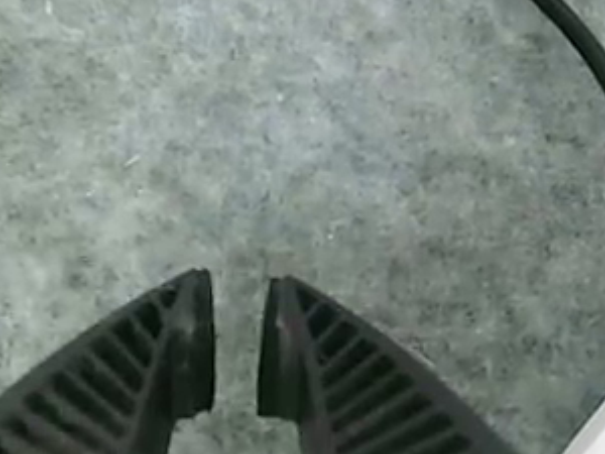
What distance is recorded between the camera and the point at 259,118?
0.17m

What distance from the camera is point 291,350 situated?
0.12 meters

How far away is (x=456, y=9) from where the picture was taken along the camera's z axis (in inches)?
7.11

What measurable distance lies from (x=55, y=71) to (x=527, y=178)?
9.2 cm

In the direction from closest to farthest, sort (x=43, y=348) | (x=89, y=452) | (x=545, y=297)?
(x=89, y=452) → (x=43, y=348) → (x=545, y=297)

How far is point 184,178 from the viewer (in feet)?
0.54

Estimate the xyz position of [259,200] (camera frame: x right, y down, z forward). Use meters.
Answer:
(-0.008, -0.005, 0.167)

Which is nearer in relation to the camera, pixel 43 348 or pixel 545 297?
pixel 43 348

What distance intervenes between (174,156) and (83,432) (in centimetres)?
7.7

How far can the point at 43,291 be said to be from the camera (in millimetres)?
157

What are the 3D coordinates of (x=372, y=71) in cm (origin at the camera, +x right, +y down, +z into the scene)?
(1.4, -3.0, 17.5)

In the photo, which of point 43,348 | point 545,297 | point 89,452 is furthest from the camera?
point 545,297

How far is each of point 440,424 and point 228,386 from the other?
0.06m

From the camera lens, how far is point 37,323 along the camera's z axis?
0.512 ft

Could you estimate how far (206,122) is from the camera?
0.548 ft

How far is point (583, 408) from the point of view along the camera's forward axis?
17.4 cm

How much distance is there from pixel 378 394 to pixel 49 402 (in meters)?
0.04

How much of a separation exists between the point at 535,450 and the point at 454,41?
7.9cm

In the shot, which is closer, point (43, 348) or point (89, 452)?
point (89, 452)

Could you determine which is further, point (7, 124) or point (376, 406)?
point (7, 124)

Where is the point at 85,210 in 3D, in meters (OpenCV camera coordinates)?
(-0.038, -0.003, 0.160)

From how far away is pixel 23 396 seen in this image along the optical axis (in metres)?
0.10
